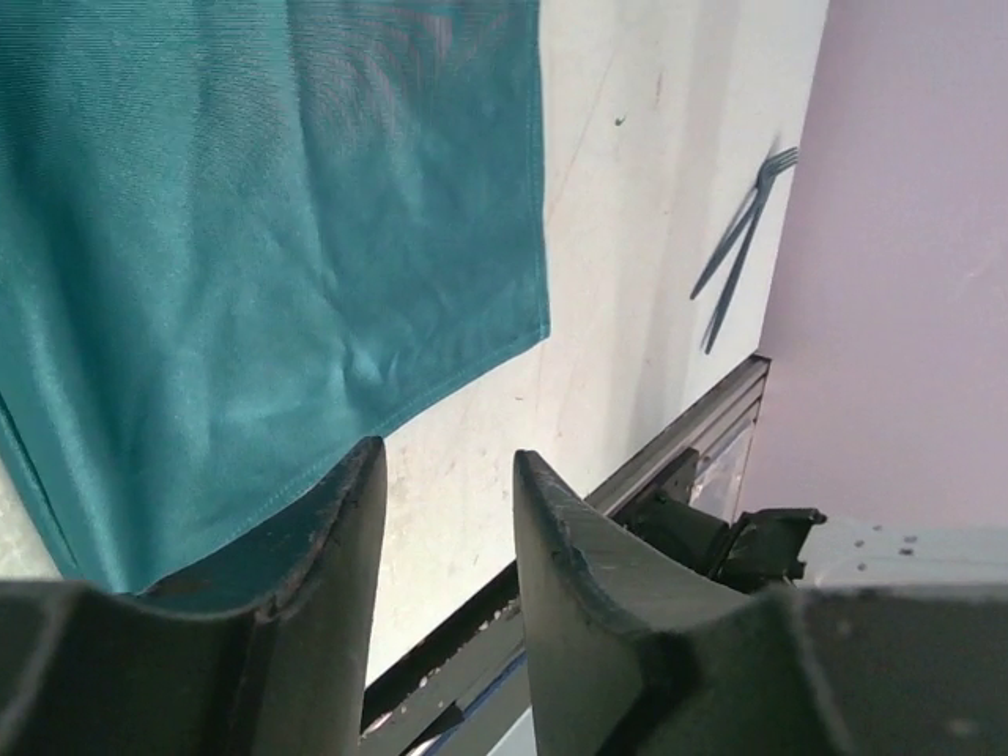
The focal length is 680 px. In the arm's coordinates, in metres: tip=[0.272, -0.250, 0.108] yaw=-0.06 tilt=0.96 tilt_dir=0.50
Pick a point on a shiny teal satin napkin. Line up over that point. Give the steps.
Shiny teal satin napkin: pixel (203, 189)
Going straight down, the gripper lands at: (203, 355)
Error right in the picture ≈ 0.009 m
Error up in the picture ≈ 0.049 m
Picture right, in the arm's axes = (cos(yaw), sin(yaw)) = (cos(-0.06), sin(-0.06)) = (0.998, -0.060)
Picture up, in the arm's axes = (-sin(yaw), cos(yaw)) = (0.060, 0.998)
Move = error right · picture right + error up · picture up = 0.009 · (0.998, -0.060) + 0.049 · (0.060, 0.998) = (0.012, 0.048) m
New position = tip + move = (0.272, -0.250) + (0.012, 0.048) = (0.284, -0.202) m
Distance to move = √(0.012² + 0.048²) = 0.049 m
Lined up to begin with (within 0.02 m)? 0.049 ≥ 0.02, so no
